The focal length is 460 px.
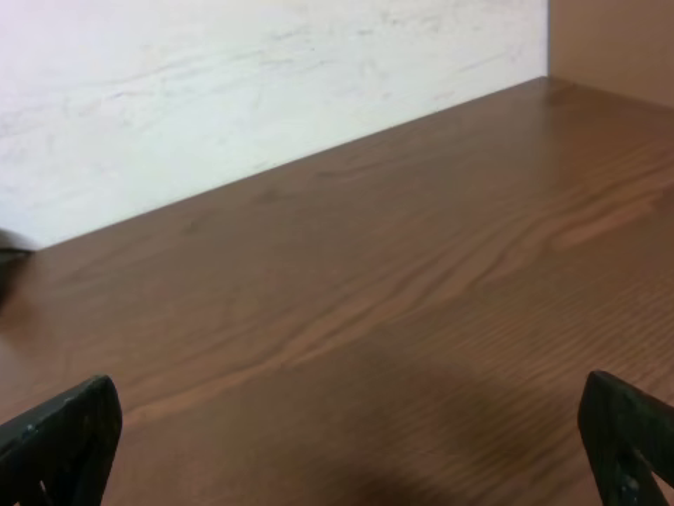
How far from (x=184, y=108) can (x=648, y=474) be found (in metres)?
0.55

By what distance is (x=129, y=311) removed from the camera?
408mm

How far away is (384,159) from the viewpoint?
550 millimetres

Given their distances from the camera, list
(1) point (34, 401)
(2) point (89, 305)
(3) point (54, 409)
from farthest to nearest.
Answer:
1. (2) point (89, 305)
2. (1) point (34, 401)
3. (3) point (54, 409)

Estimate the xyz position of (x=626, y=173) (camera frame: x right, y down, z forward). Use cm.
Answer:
(26.6, -7.3, 41.0)

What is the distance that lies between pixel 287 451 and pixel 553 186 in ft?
1.08

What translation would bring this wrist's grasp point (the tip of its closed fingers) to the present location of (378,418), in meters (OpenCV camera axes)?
(0.023, 0.061, 0.169)

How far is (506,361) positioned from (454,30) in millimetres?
480

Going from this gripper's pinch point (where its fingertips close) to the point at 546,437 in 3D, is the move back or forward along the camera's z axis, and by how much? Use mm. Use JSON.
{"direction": "forward", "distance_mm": 137}

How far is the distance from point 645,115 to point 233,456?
0.54m

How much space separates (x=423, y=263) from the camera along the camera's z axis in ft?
1.22

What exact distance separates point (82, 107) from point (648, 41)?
634mm

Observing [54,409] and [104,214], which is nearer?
[54,409]

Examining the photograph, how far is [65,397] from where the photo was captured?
0.271ft

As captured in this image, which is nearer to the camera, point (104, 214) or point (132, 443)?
point (132, 443)

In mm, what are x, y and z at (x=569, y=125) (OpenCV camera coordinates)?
(267, -146, 516)

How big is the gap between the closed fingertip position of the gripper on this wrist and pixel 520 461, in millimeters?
174

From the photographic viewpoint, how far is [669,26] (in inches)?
18.64

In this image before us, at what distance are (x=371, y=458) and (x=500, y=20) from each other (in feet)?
1.94

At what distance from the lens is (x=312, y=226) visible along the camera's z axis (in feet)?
1.50

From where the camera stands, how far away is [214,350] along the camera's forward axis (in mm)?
342

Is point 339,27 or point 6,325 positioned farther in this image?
point 339,27

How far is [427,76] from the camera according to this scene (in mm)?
609

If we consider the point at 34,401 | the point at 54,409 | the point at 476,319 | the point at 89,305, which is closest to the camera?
the point at 54,409

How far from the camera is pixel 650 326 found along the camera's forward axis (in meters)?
0.27

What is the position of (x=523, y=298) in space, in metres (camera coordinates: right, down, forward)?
(0.129, 0.032, 0.314)

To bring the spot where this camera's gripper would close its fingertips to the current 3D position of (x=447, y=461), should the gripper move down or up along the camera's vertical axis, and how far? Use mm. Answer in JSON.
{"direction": "down", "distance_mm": 73}
